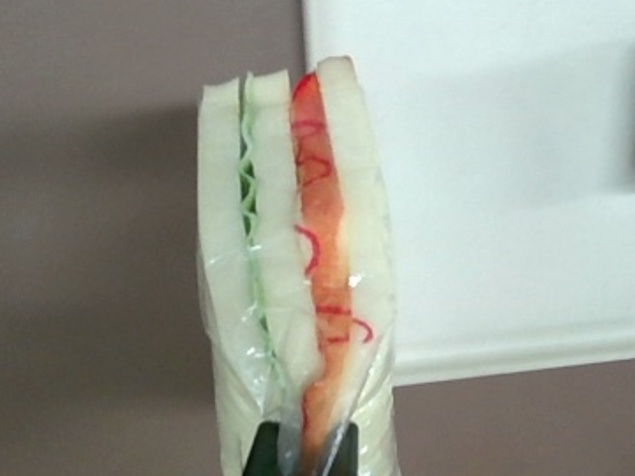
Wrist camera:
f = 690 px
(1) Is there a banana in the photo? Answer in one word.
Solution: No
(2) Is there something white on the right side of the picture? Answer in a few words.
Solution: Yes, a flat white object.
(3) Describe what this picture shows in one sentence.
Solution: A gripper holds a clear-wrapped sandwich with green and red-orange fillings above a brownish surface, with a flat white object to the right.
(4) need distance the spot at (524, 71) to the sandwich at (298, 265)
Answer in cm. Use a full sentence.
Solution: The spot at (524, 71) and the sandwich at (298, 265) are 20.4 cm apart.
